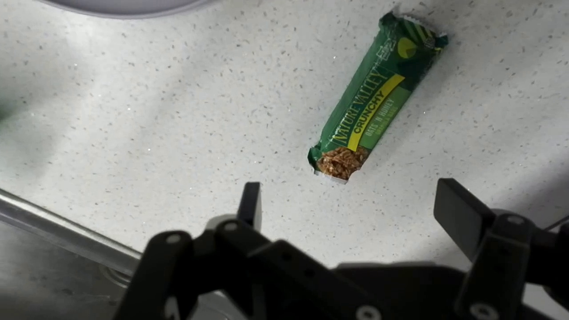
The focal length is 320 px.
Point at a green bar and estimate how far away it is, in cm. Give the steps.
Position in the image: (371, 100)
Edges: (314, 172), (420, 22)
Size in the image = sqrt((420 - 314)^2 + (172 - 22)^2) = 184 px
Actual size: about 13.5 cm
Depth = focal length * actual size / size in the image = 320 * 13.5 / 184 = 23.5 cm
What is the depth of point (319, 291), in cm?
7.6
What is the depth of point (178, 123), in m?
0.266
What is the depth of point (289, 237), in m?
0.341
